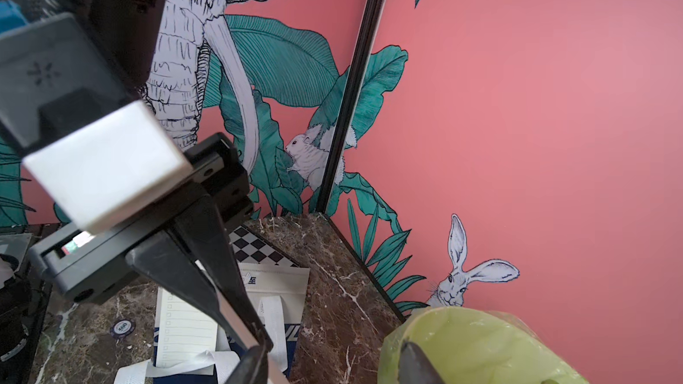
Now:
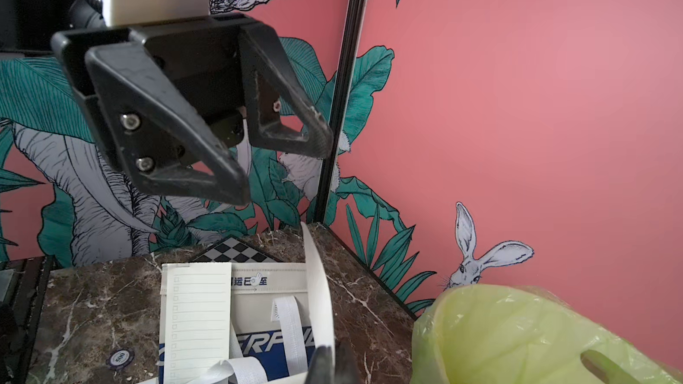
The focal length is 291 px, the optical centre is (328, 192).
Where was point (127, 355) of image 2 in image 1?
[129, 325]
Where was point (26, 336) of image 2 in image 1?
[40, 300]
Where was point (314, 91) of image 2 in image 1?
[326, 84]
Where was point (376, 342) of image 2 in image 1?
[360, 337]
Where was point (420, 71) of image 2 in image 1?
[431, 78]
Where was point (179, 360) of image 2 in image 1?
[170, 343]
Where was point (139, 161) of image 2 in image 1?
moved
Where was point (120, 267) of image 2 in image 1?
hidden
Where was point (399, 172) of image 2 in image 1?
[401, 175]
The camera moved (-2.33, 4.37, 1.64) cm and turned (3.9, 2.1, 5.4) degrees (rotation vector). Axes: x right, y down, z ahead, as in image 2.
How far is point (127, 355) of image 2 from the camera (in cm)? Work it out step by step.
In image 1: (129, 325)
Lens distortion: small, but non-square pixels can throw off triangulation
Depth ~ 50.7 cm
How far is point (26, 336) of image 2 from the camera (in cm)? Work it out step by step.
In image 1: (40, 300)
Lens distortion: small, but non-square pixels can throw off triangulation
Depth ~ 48.9 cm
